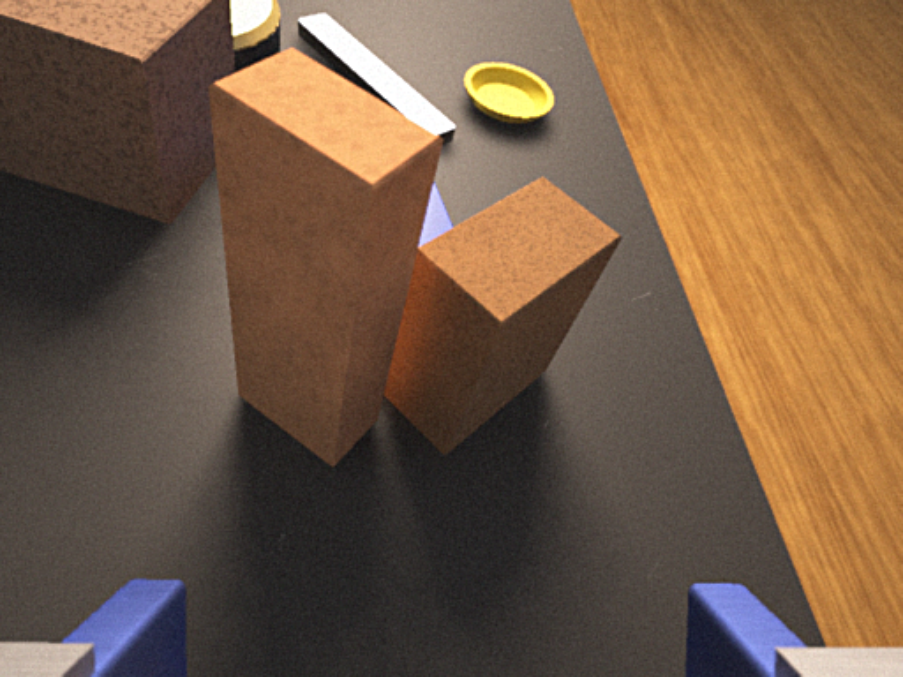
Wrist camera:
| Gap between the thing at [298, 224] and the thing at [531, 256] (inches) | 0.3 inches |
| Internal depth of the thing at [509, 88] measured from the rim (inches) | 0.3 inches |
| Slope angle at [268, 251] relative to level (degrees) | 90° |
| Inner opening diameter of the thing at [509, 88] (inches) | 1.7 inches |
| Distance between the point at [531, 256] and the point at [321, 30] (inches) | 9.6 inches |
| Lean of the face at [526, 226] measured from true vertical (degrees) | 90° |
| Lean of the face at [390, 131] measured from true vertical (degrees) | 90° |
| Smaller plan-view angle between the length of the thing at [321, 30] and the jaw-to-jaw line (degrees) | 48° |
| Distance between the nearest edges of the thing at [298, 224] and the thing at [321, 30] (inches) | 5.6 inches |
